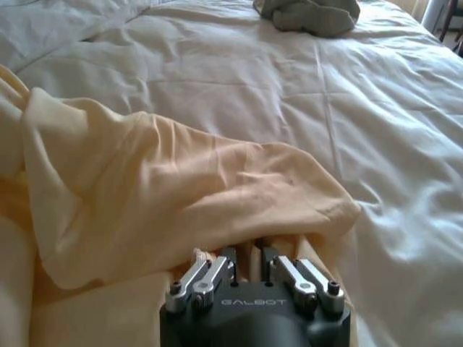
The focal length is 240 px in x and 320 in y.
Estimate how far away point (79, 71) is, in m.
0.478
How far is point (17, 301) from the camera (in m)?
0.175
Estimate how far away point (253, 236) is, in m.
0.221
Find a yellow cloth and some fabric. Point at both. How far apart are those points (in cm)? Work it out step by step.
Yellow cloth: at (119, 194), depth ≈ 21.6 cm
Fabric: at (327, 18), depth ≈ 73.6 cm
Offset in the image plane ≈ 55.9 cm
Depth offset = 73.6 - 21.6 = 52.0 cm
Total distance = √(offset in the image plane² + depth offset²) = √(55.9² + 52.0²) = 76.3 cm
